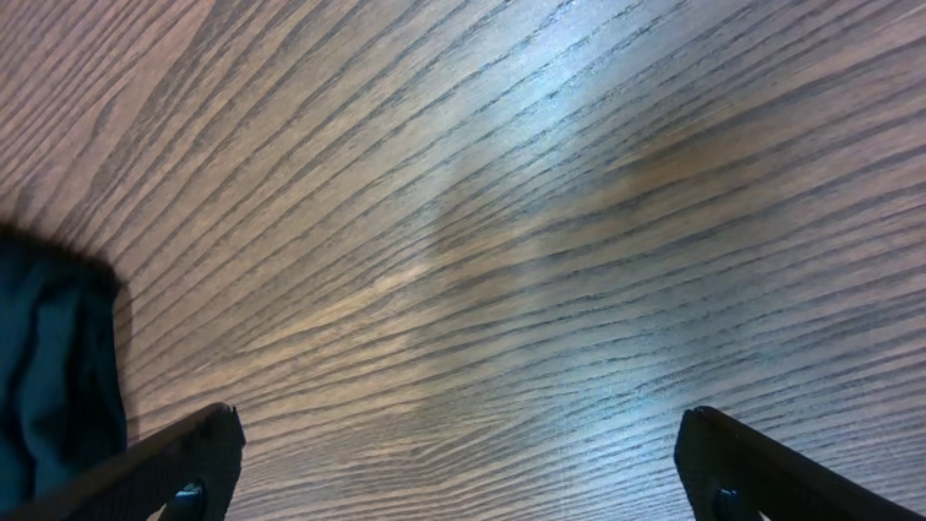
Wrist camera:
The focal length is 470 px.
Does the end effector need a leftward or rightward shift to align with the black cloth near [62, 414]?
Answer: left
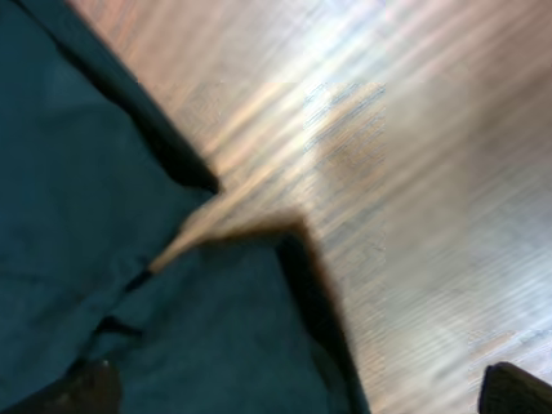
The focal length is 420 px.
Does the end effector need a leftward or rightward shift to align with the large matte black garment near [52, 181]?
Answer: left
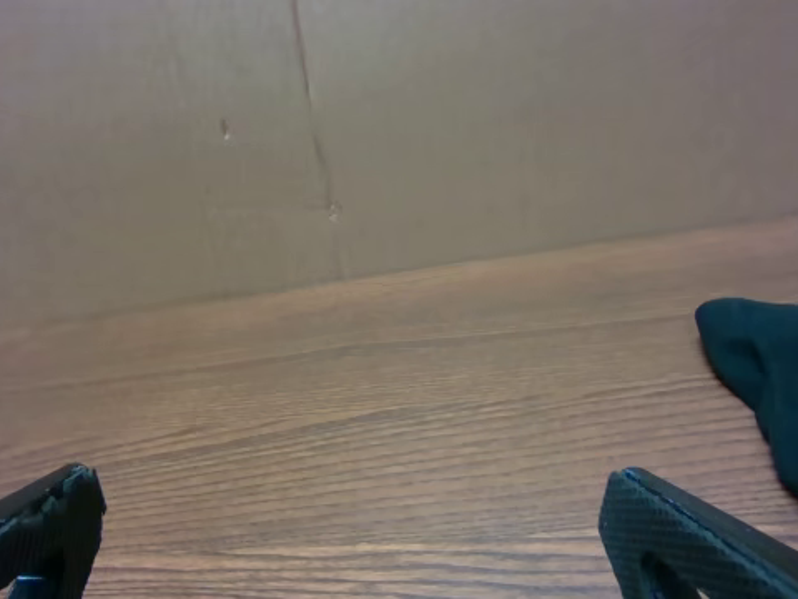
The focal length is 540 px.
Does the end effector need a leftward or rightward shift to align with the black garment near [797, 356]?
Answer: right
